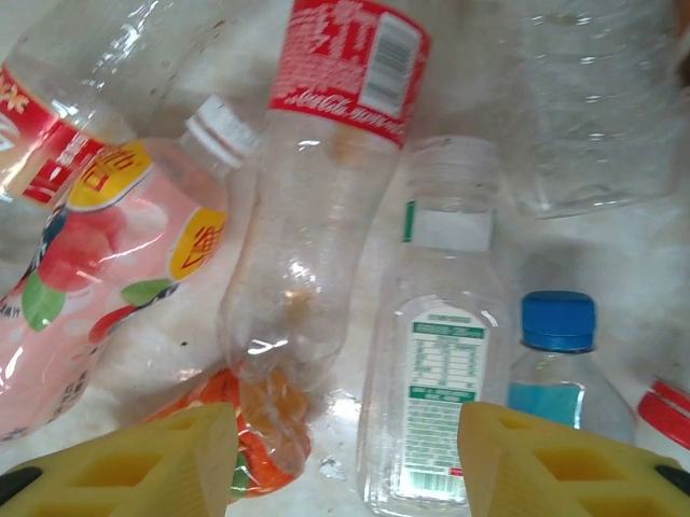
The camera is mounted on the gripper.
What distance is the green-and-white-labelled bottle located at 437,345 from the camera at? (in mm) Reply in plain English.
169 mm or so.
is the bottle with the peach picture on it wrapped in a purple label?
No, its label is mostly pink, with yellow patches.
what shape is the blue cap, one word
Cylindrical
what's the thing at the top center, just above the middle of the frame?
It's a clear, empty plastic bottle with a red Coca-Cola label.
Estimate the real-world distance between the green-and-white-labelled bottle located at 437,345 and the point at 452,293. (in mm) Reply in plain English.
Around 22 mm, point to point.
